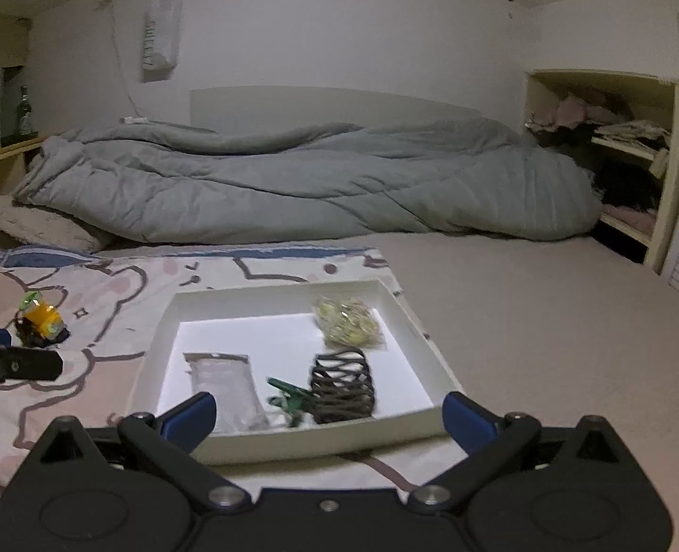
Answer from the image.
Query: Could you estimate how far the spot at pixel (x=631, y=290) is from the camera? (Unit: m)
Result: 0.661 m
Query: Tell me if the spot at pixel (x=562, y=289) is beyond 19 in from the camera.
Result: yep
